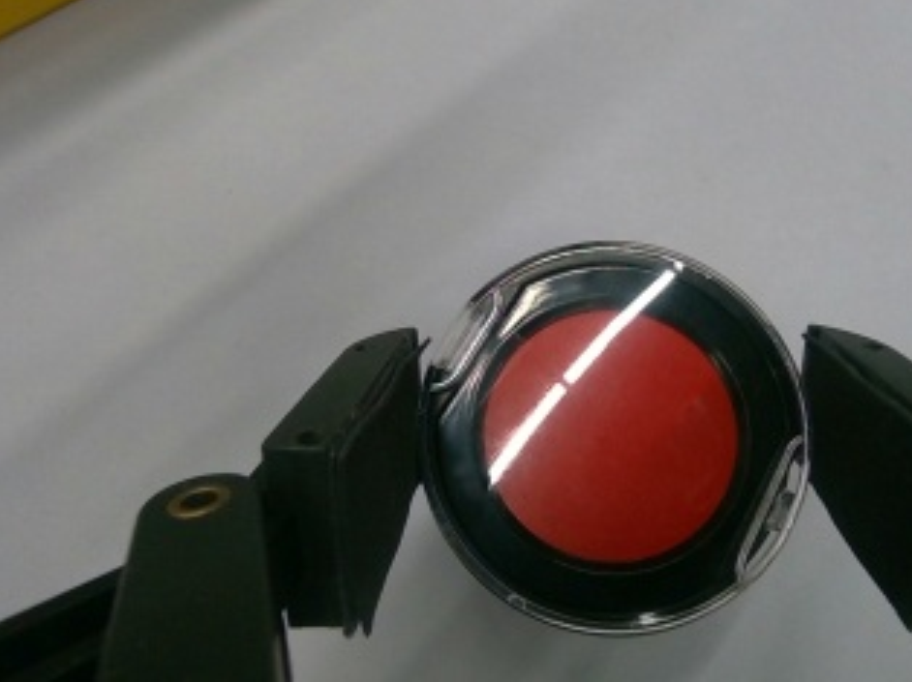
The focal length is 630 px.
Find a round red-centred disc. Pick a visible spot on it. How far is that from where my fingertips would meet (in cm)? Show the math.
Where the fingertips would meet: at (600, 376), depth ≈ 11.4 cm
Round red-centred disc: at (611, 422), depth ≈ 8.6 cm
Ahead = object depth - fingertip depth = 8.6 - 11.4 = -2.8 cm
Right of the fingertips ≈ -0.1 cm
Down from the fingertips ≈ 0.4 cm
Distance = √(ahead² + right² + down²) = √((-2.8)² + (-0.1)² + 0.4²) = 2.8 cm
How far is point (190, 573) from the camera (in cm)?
5.3
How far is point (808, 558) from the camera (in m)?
0.134
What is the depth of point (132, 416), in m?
0.143
